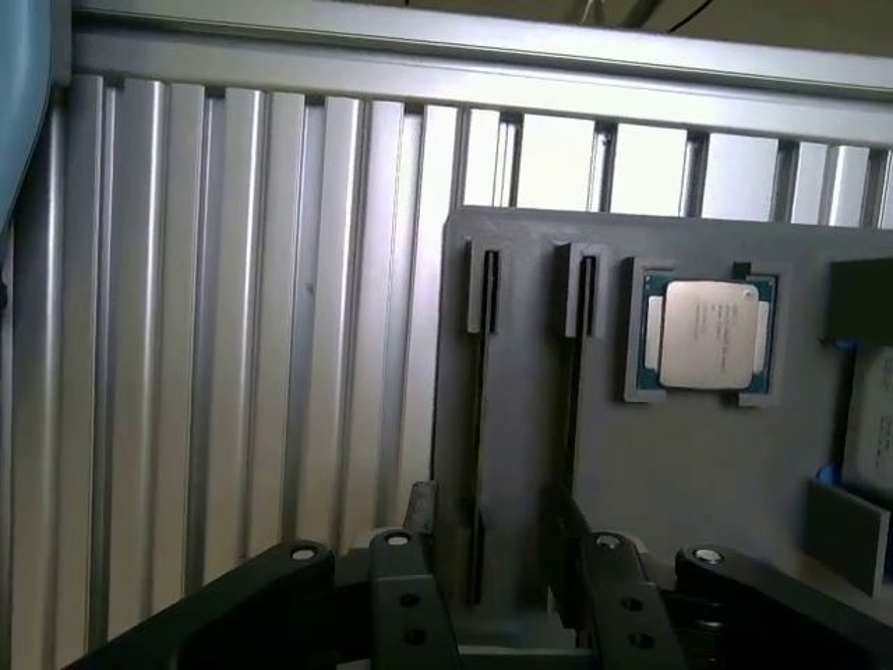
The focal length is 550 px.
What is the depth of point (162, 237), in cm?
22.6
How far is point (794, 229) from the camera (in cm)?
22.9
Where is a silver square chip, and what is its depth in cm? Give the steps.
Pixel: (712, 317)
Edges: (705, 388), (712, 282)
Span in pixels = sqrt((712 - 705)^2 + (388 - 282)^2) = 106 px
True span: about 4.2 cm
Distance = focal length * true span / span in pixels = 550 * 4.2 / 106 = 21.8 cm
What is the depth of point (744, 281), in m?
0.216
